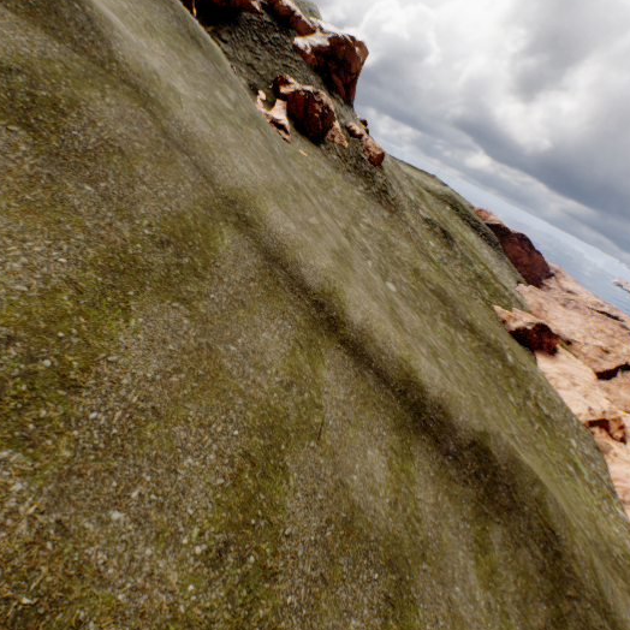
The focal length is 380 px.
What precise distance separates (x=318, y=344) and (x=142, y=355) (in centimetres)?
432

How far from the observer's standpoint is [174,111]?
8.78 m

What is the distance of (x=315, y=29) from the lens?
3733cm

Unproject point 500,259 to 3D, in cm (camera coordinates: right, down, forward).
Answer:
(3548, -1099, 7519)

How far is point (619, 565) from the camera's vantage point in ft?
65.2

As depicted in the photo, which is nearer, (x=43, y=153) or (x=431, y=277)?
(x=43, y=153)

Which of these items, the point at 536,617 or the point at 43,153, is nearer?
the point at 43,153

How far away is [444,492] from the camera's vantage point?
31.7 feet

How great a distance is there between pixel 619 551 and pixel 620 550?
1.19 ft

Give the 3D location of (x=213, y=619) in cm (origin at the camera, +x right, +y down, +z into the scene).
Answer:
(-106, 314, 416)

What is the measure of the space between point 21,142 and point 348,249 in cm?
1359

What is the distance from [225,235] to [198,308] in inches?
82.0

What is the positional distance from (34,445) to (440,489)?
8.73 m

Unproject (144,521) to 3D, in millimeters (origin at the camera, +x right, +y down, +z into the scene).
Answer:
(-1793, 2149, 4097)

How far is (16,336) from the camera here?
3867 mm

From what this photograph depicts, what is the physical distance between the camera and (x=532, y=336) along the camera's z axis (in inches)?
1838

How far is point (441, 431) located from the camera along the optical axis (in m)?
10.8

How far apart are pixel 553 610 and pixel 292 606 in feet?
31.2

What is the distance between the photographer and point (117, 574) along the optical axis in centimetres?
363

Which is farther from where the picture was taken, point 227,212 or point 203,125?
point 203,125

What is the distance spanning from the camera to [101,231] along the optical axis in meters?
5.41

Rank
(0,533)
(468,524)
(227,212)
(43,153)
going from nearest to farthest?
(0,533), (43,153), (227,212), (468,524)

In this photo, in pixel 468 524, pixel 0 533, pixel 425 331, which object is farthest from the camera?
pixel 425 331
